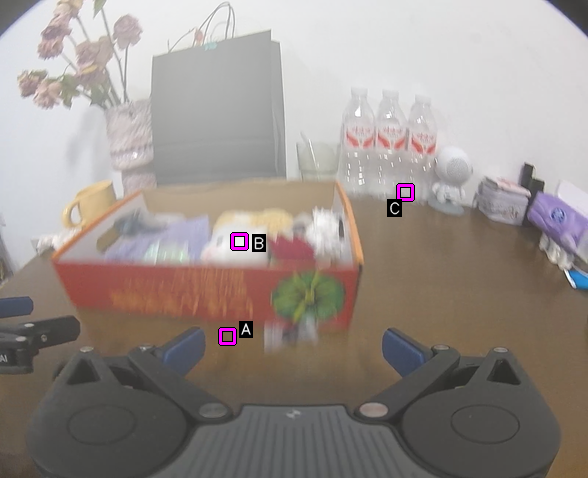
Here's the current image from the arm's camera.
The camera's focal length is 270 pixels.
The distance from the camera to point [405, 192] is 51.8 cm.
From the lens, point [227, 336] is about 23.1 cm away.
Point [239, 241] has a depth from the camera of 24.2 cm.
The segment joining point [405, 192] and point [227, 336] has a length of 45.9 cm.
